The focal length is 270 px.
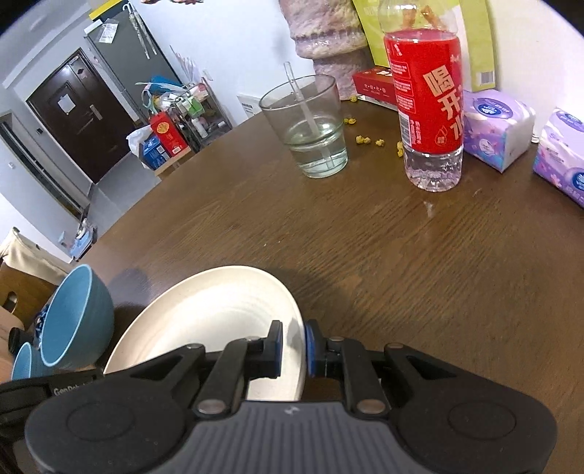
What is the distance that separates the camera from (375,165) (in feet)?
0.973

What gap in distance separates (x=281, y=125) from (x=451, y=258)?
211mm

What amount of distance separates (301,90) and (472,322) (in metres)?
0.298

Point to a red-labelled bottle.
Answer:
(427, 106)

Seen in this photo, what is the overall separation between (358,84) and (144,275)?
1.414 feet

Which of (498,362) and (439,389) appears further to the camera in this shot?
(498,362)

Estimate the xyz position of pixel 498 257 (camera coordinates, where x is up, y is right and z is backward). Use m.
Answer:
(0.004, 0.177, -0.185)

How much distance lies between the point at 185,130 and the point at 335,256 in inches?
69.94

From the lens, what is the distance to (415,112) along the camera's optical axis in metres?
0.182

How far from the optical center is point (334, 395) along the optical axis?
17.1cm

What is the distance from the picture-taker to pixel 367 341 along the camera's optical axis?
0.194m

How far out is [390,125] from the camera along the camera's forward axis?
334 mm

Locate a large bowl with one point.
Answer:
(73, 317)

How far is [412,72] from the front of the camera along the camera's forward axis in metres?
0.153

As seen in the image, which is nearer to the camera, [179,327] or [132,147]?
[179,327]

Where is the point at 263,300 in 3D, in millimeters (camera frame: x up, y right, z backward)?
(-26, -21, -184)

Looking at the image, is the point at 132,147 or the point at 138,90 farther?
the point at 138,90

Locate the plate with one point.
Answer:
[204,314]

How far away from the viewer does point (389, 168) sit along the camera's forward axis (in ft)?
0.943

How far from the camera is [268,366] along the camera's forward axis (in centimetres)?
9.7

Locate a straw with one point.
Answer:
(312, 127)
